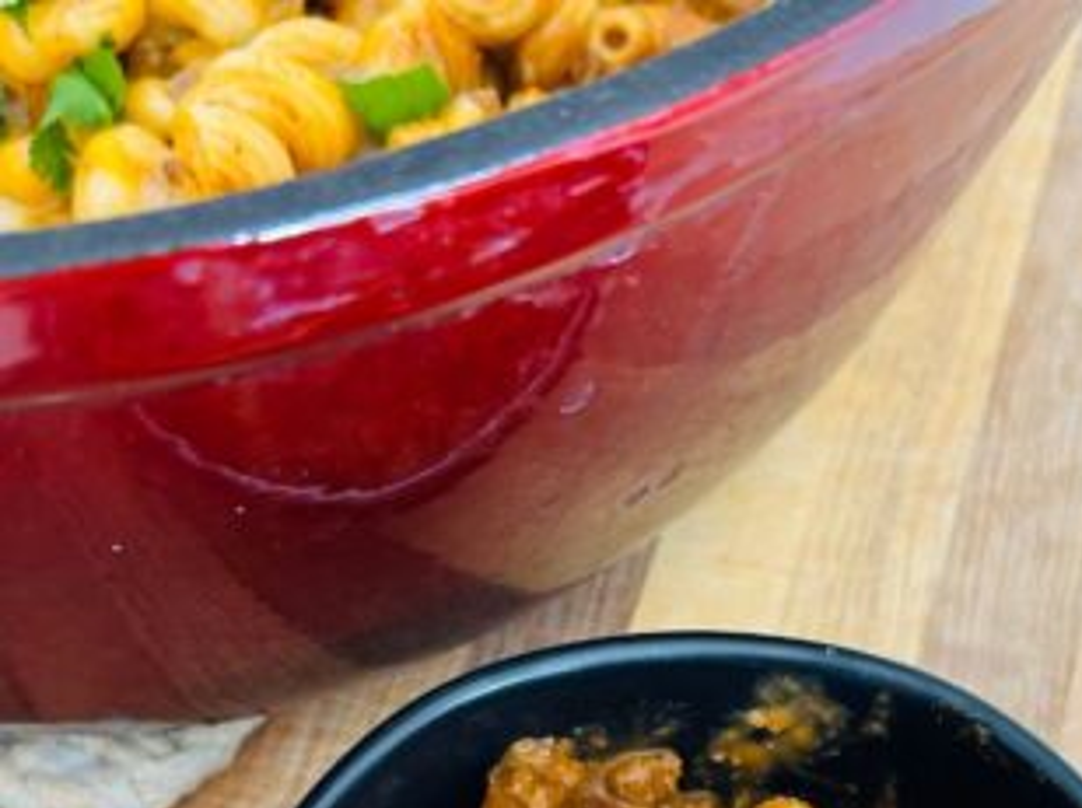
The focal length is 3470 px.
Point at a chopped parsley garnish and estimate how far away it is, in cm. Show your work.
Pixel: (78, 110)
Edge pixels: (43, 176), (110, 47)
Span in pixels = sqrt((110 - 43)^2 + (176 - 47)^2) = 145 px
Actual span: about 2.3 cm
Depth = focal length * actual span / span in pixels = 3470 * 2.3 / 145 = 55.0 cm
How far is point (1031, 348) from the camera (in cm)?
67.1
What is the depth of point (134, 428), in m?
0.47
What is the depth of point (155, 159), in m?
0.53
